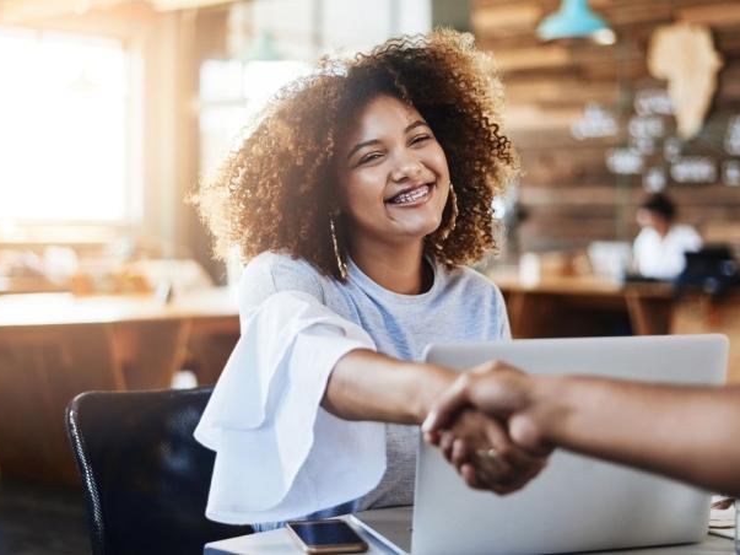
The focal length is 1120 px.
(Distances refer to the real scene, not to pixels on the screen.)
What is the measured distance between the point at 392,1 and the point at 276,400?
9.86 metres

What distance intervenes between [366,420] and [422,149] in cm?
76

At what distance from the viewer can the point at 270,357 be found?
137 centimetres

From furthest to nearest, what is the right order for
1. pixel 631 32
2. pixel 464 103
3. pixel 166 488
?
pixel 631 32
pixel 464 103
pixel 166 488

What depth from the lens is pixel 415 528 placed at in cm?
118

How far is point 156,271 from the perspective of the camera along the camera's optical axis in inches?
268

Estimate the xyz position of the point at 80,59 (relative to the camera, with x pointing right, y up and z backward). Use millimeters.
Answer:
(-2550, 1918, -9891)

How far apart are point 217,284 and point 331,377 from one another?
864 cm

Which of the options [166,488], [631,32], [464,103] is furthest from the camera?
[631,32]

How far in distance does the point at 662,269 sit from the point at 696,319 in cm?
142

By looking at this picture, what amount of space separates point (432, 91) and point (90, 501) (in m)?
0.94

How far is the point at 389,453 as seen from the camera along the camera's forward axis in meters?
1.68

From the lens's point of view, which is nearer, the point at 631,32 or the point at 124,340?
the point at 124,340

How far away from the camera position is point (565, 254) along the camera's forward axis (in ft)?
26.8

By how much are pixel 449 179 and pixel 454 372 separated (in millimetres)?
1051

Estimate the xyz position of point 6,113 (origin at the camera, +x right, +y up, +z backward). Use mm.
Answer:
(-3046, 1374, -9425)

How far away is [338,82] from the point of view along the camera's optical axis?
74.9 inches

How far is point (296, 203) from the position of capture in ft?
6.26

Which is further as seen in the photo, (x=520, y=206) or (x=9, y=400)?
(x=520, y=206)

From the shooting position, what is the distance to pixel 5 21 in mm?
9456

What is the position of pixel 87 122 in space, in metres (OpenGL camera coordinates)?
(-2.53, 1.39, -10.05)

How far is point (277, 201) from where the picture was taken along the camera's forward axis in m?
1.90

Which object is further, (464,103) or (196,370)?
(196,370)
